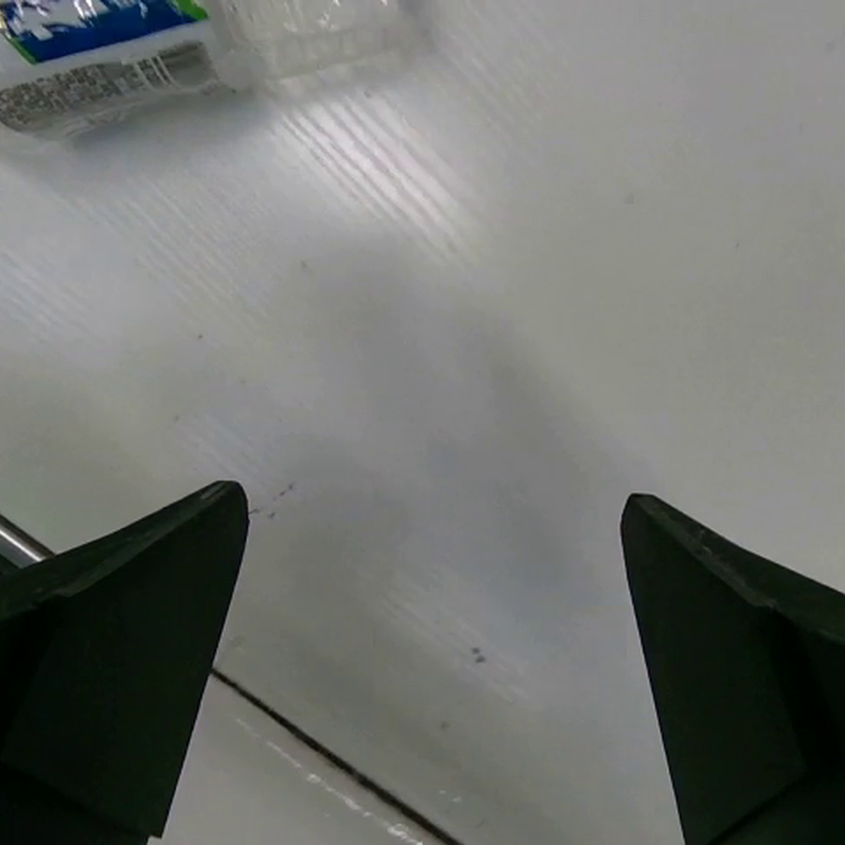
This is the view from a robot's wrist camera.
Question: What's the depth to the blue label at (48, 30)?
A) 186 mm
B) 577 mm
C) 327 mm
Answer: A

Question: Is the blue label at (48, 30) left or right of the gripper, and by how much?
A) right 106 mm
B) left 106 mm
Answer: B

